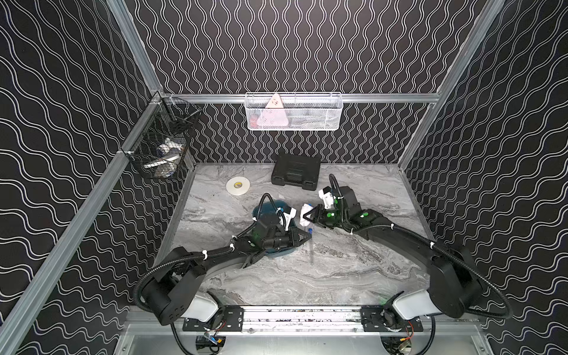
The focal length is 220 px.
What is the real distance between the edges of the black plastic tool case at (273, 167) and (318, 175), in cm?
23.6
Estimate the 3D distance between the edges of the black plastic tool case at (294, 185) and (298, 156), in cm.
18.6
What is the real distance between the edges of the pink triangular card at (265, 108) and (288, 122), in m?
0.117
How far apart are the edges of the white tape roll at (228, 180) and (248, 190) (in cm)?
12.0
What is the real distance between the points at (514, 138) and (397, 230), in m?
0.455
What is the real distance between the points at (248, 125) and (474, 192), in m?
0.877
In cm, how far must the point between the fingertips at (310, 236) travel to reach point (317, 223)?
8.5
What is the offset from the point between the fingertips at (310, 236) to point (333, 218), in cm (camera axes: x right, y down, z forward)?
6.4, -7.6, -8.2
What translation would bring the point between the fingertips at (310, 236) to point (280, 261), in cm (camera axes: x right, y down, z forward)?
-11.4, 11.9, 8.8
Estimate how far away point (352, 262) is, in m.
0.891
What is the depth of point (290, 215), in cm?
78.1
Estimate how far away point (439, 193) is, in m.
0.970
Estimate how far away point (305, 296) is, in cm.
81.0
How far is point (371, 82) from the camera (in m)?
0.929
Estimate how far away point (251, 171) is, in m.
1.208
